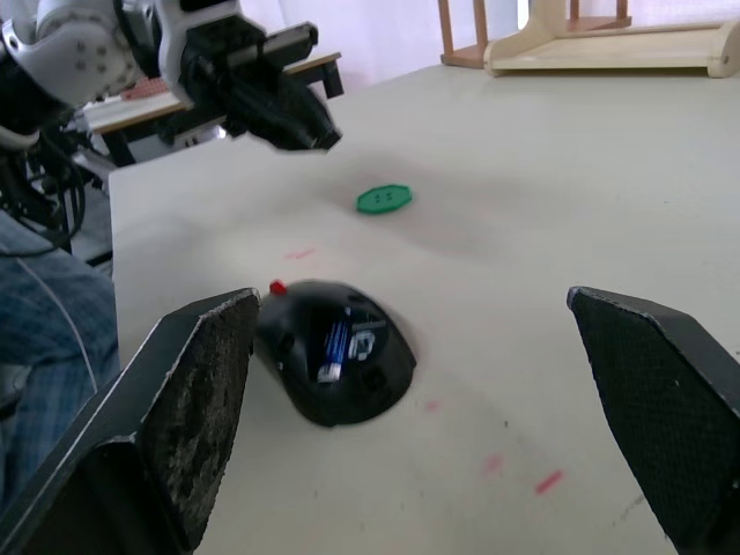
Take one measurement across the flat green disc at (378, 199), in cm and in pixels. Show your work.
True size: about 4.8 cm
Edges: (355, 204), (412, 194)
Apparent size = sqrt((412 - 355)^2 + (204 - 194)^2) = 58 px
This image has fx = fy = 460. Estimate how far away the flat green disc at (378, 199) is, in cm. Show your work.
Depth = focal length * true size / apparent size = 460 * 4.8 / 58 = 38.1 cm
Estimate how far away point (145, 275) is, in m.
0.37
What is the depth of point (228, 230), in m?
0.41
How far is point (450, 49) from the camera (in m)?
0.85
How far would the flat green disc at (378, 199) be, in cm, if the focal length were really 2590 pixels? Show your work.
Depth = focal length * true size / apparent size = 2590 * 4.8 / 58 = 214.3 cm
